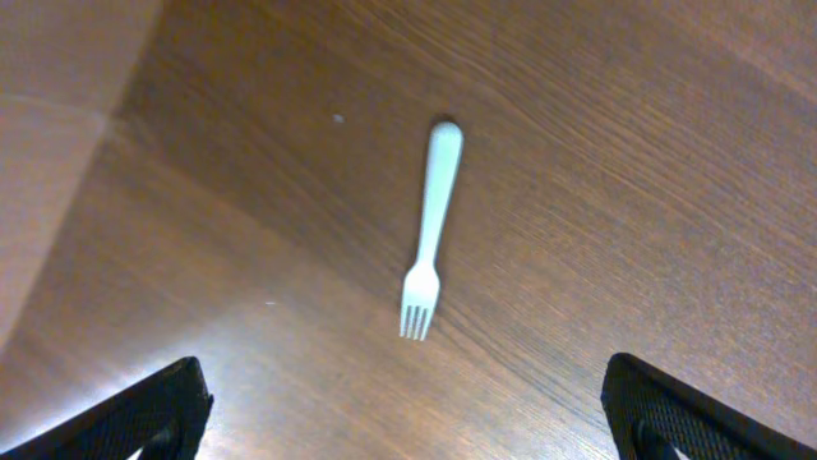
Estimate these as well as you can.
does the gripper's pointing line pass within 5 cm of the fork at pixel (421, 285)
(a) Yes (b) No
(b) No
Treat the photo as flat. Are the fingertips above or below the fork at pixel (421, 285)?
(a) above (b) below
(b) below
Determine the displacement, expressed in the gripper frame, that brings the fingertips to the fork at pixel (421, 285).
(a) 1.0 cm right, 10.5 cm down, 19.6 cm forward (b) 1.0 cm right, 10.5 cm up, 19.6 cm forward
(a) 1.0 cm right, 10.5 cm down, 19.6 cm forward
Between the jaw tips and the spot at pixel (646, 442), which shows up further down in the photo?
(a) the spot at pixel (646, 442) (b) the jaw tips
(a) the spot at pixel (646, 442)
